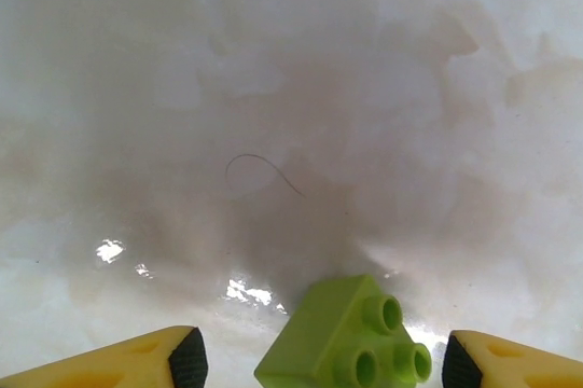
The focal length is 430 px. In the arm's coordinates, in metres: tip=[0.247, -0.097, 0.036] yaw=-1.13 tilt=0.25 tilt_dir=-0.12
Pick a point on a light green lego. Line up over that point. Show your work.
Light green lego: pixel (349, 369)
Spot straight below the gripper: (324, 349)
Error right in the image: about 0.005 m
Error up in the image: about 0.001 m
Image right, in the arm's axes = (cos(yaw), sin(yaw)) = (cos(-1.13), sin(-1.13)) = (0.427, -0.904)
Image up, in the arm's axes = (-sin(yaw), cos(yaw)) = (0.904, 0.427)
Move = error right * image right + error up * image up = 0.005 * (0.427, -0.904) + 0.001 * (0.904, 0.427) = (0.003, -0.004) m
Goal = tip + move = (0.247, -0.097) + (0.003, -0.004) = (0.250, -0.101) m
Distance to move = sqrt(0.003^2 + (-0.004)^2) = 0.005 m
Lined up before the move (within 0.02 m)? 0.005 < 0.02, so yes
